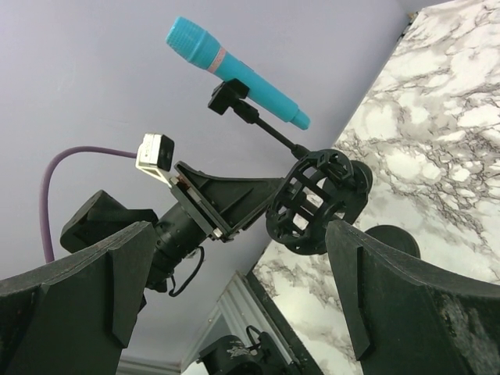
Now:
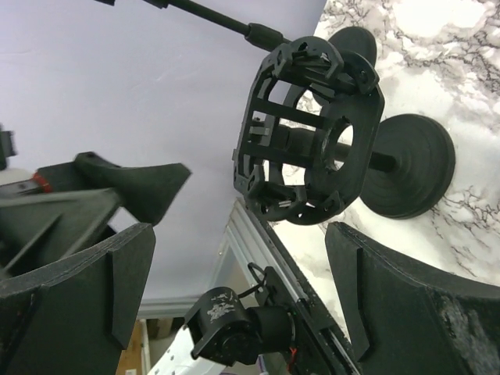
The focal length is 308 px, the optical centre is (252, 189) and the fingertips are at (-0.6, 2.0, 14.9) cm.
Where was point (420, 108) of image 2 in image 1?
[401, 221]
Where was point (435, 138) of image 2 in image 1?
[409, 243]
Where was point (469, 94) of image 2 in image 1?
[432, 217]
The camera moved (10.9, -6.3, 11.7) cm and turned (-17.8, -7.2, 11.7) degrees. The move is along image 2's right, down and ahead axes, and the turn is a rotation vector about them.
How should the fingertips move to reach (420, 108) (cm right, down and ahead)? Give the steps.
In image 1: (401, 221)
Lens distortion: small
Without the rotation = (401, 221) rotated by (17.8, 7.2, -11.7) degrees = (452, 84)
Disparity in x = 452 - 420 = 32 px
Pixels from centre = 452 - 252 = 200 px
Depth = (focal length * move right - pixels from centre * move ahead) / disparity = (308 * 10.9 - 200 * 11.7) / 32 = (3357.2 - 2340) / 32 = 1017.2 / 32 = 31.8 cm
Right of the camera ≈ 17.6 cm
Down from the camera ≈ -8.4 cm
From the fingertips = (right, down, depth) - fingertips = (17.6, -8.4, 31.8) - (-0.6, 2.0, 14.9) = (18.2, -10.4, 16.9) cm
Between the fingers? no
